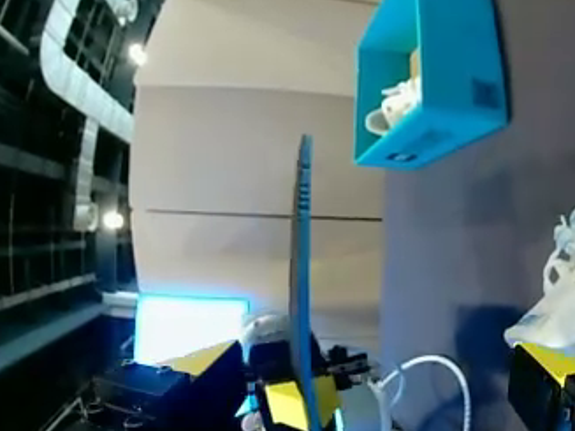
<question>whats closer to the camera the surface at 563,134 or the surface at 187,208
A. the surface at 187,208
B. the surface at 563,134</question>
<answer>B</answer>
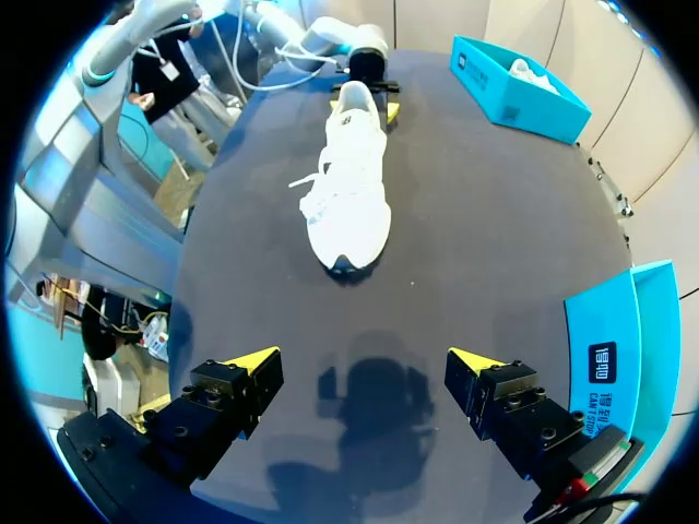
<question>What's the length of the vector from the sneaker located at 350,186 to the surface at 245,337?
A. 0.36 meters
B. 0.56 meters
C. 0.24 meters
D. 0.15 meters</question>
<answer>C</answer>
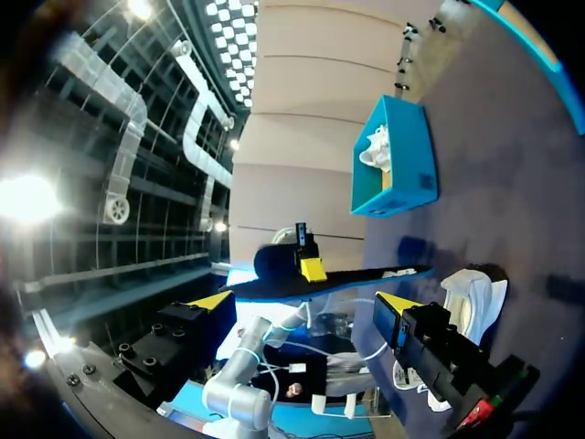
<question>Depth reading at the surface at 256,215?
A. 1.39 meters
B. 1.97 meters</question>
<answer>B</answer>
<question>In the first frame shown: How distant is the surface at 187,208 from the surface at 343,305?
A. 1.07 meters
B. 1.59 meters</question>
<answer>A</answer>
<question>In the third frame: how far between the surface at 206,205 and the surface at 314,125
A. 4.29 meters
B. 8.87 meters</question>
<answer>A</answer>
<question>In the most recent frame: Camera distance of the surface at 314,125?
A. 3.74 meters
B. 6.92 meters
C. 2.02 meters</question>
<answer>C</answer>
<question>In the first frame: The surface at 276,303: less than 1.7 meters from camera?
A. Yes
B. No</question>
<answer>B</answer>
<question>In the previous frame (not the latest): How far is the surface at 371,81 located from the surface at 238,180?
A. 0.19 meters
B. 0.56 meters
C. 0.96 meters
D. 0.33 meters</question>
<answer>D</answer>
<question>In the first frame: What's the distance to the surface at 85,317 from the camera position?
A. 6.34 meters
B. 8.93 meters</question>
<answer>A</answer>
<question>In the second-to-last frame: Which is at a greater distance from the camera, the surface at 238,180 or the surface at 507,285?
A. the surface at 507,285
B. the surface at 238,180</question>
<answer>B</answer>
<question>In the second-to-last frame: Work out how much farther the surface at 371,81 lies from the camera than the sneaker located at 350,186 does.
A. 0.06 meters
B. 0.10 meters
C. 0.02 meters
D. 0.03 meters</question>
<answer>B</answer>
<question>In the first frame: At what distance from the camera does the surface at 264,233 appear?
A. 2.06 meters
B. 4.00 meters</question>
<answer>A</answer>
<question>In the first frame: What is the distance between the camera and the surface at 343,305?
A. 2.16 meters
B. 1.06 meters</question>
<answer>A</answer>
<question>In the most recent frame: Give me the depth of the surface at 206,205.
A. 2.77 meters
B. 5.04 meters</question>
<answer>B</answer>
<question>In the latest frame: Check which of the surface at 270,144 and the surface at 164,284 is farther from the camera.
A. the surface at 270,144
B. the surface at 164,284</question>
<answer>B</answer>
